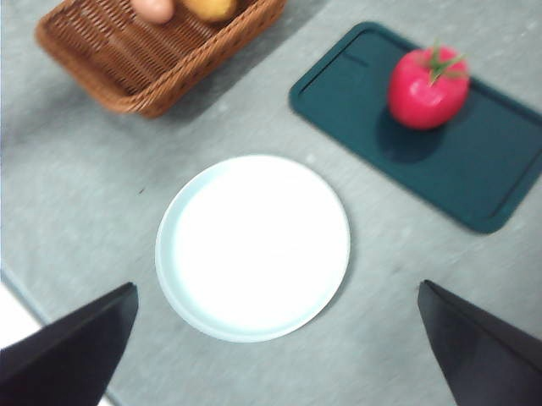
Operator: Is the white plate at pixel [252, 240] right of the gripper or left of it?
Robot: I'm going with left.
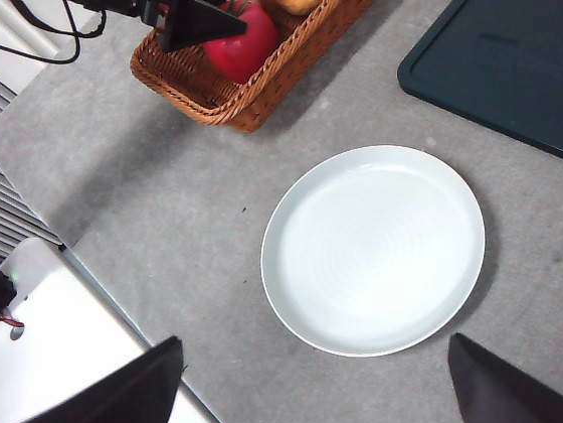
Operator: Is the tomato right of the gripper or left of it?
Robot: I'm going with left.
